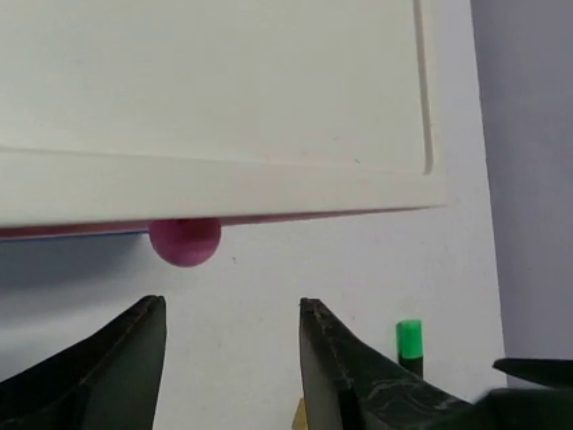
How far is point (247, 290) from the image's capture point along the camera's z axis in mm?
334

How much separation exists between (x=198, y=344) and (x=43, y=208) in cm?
24.0

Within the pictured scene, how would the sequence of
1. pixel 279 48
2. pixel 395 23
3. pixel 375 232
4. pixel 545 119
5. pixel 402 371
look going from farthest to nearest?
pixel 545 119
pixel 375 232
pixel 395 23
pixel 279 48
pixel 402 371

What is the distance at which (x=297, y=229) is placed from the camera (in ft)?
1.256

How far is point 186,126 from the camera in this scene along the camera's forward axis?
3.57 inches

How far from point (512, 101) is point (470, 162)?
0.472 feet

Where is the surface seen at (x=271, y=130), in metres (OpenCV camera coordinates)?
(-0.003, -0.017, 0.109)

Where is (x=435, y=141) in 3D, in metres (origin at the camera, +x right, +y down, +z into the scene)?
(0.047, -0.023, 0.173)

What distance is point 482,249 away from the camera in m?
0.695

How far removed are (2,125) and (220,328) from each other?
259 mm

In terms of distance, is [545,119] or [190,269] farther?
[545,119]

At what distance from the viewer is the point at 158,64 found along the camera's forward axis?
8.7cm

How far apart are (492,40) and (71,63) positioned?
80.5 cm

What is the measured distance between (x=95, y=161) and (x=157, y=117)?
1.5 centimetres

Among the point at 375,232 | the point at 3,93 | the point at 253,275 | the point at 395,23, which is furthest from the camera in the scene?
the point at 375,232

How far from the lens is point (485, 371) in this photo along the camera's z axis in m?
0.668

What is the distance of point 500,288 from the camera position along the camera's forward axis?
77.8cm

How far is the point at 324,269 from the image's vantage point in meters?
0.405

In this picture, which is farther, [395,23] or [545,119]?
[545,119]

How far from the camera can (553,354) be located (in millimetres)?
739

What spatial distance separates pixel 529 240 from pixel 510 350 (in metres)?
0.162

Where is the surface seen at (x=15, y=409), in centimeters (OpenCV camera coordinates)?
(-3.7, 2.6, 6.6)

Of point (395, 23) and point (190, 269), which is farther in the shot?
point (190, 269)
